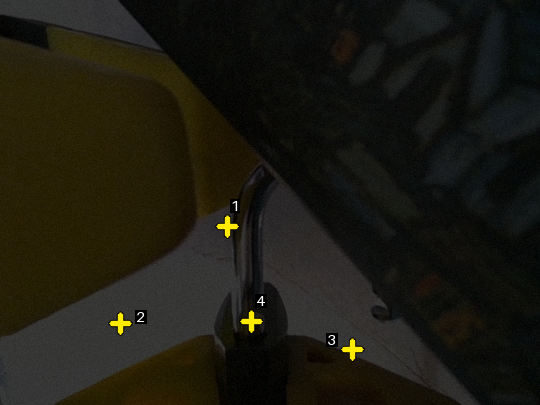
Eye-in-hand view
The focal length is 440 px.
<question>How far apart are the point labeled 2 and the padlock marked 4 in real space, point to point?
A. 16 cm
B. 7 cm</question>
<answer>A. 16 cm</answer>
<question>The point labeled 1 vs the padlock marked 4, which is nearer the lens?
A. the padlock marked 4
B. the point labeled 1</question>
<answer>A. the padlock marked 4</answer>
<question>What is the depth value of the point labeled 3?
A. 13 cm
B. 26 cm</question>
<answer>A. 13 cm</answer>
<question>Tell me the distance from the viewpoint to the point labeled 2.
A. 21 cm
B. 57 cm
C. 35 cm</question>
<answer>A. 21 cm</answer>
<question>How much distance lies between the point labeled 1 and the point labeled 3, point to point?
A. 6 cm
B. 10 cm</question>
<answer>A. 6 cm</answer>
